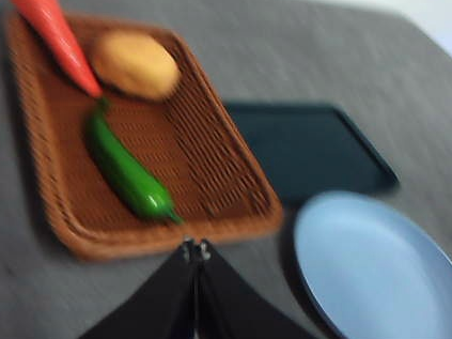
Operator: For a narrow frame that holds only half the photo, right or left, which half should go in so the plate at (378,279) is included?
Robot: Right.
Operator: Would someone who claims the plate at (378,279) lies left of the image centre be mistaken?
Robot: Yes.
